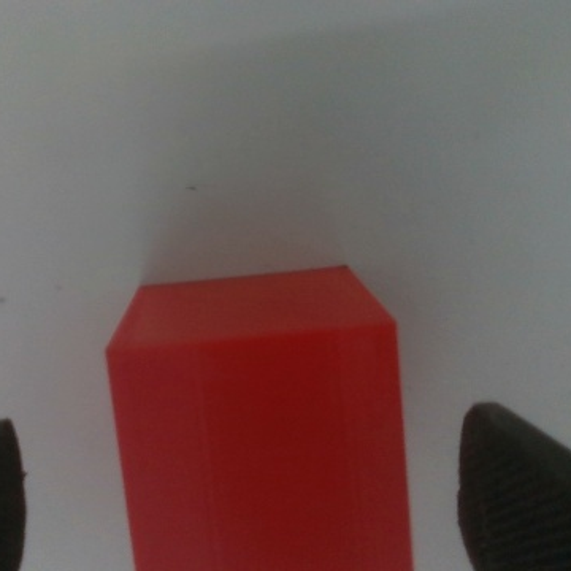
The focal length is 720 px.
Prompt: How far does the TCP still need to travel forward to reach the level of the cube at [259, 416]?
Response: 0.6 inches

